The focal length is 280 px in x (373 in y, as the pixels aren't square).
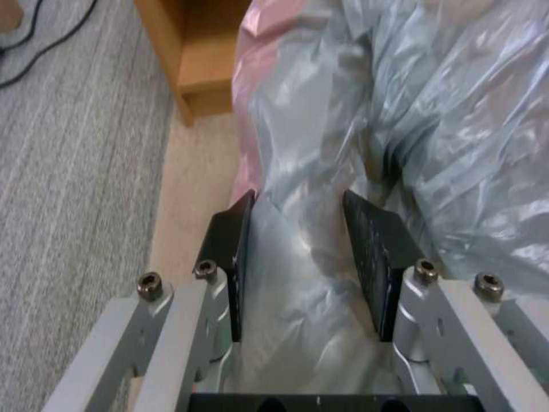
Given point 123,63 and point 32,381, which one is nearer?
point 32,381

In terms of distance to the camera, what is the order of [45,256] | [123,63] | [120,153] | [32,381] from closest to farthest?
[32,381]
[45,256]
[120,153]
[123,63]

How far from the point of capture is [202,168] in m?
0.448

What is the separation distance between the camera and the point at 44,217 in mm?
451

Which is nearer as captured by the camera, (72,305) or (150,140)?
(72,305)

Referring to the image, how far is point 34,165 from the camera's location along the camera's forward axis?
0.496m

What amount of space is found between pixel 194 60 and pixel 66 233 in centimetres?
28.8

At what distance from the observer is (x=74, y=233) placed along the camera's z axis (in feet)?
1.427

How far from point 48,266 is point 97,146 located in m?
0.173

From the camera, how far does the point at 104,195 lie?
0.456 metres

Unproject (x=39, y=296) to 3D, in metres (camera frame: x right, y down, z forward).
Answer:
(-0.341, 0.100, 0.399)

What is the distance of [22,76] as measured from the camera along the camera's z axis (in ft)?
1.940

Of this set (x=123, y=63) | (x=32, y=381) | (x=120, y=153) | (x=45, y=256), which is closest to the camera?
(x=32, y=381)

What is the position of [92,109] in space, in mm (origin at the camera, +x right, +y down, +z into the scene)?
(-352, -139, 536)

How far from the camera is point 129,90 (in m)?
0.545

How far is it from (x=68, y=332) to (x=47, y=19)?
2.001 ft

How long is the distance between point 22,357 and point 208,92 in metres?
0.377

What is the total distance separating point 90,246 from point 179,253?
0.148 meters

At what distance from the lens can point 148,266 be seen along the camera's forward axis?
0.401m

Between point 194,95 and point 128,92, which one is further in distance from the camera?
point 128,92

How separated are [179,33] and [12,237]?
1.189 feet

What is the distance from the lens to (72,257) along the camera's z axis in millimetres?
419

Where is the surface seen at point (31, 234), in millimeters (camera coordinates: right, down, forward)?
(-389, 36, 441)
